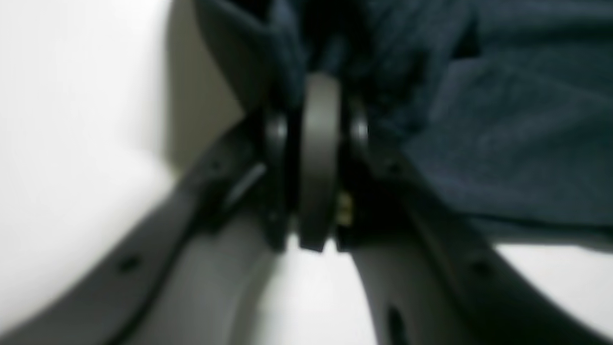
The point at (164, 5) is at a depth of 117 mm.
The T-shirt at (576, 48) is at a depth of 175 mm.
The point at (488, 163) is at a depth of 163 mm.
